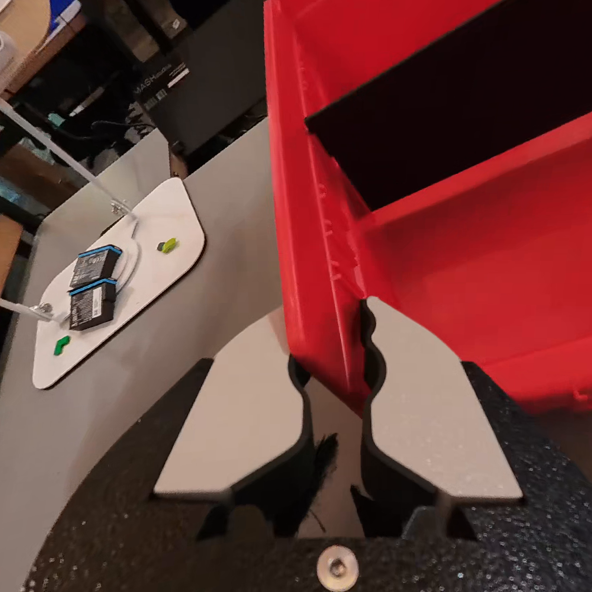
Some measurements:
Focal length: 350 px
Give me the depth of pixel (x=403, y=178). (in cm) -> 20.5 cm.
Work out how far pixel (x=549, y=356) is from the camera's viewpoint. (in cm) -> 9.9 cm.
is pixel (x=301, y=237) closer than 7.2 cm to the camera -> No.
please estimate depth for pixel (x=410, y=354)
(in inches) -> 3.6 in.
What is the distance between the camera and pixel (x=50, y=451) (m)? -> 0.307 m.
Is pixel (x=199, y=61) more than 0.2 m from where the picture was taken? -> Yes.
